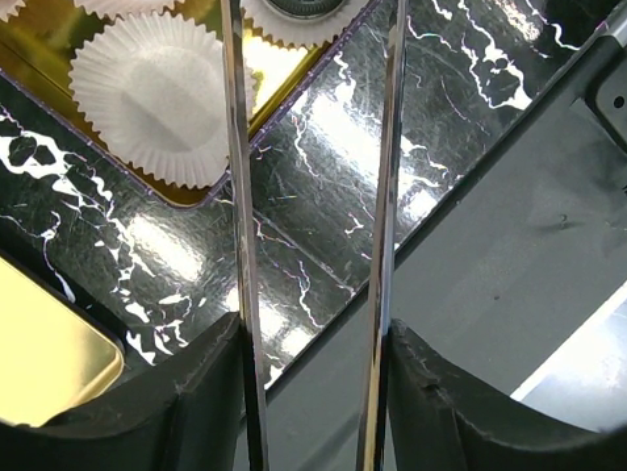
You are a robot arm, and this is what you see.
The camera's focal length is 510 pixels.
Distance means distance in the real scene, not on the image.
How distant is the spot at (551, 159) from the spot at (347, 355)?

approximately 6.3 inches

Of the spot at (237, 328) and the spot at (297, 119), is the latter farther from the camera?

yes

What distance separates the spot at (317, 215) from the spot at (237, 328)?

approximately 6.1 inches

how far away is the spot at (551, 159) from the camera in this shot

approximately 11.2 inches

